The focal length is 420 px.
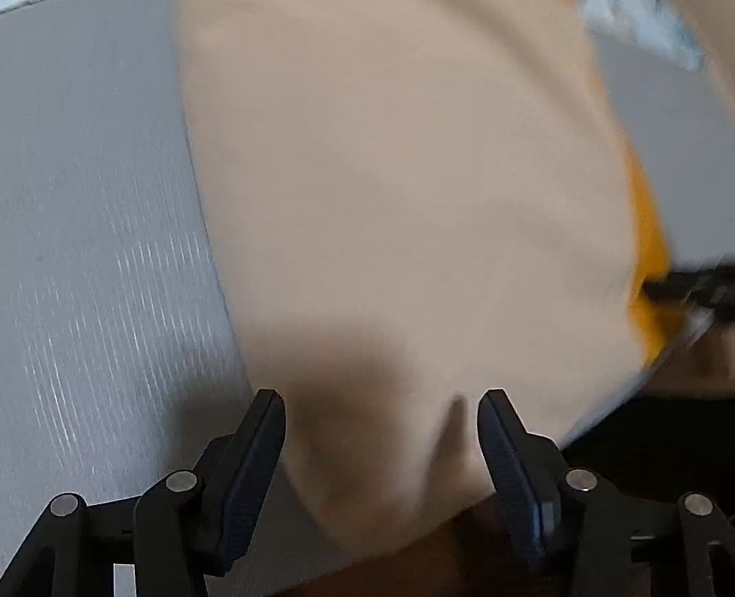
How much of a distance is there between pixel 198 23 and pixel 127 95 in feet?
0.204

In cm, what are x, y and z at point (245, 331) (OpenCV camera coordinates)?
(-5.1, 1.4, 17.1)

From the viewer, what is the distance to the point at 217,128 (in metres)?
0.181

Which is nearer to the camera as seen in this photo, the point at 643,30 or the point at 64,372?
the point at 64,372

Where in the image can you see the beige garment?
(385, 131)

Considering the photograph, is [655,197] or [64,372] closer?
[64,372]

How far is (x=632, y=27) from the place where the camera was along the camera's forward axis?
0.427 m

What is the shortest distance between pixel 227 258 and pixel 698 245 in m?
0.482

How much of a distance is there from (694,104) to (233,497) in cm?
69.2

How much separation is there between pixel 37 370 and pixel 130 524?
116mm

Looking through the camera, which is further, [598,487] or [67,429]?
[67,429]

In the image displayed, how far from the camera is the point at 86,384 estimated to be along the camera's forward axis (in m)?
0.143

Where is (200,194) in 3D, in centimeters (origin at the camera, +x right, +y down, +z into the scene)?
(-7.5, -4.6, 17.5)

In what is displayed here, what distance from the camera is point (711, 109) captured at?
0.446 metres

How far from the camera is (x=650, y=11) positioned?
0.459 metres

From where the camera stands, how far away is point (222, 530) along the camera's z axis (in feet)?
0.218

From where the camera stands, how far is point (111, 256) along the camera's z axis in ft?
0.506

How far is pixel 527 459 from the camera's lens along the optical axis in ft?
0.275
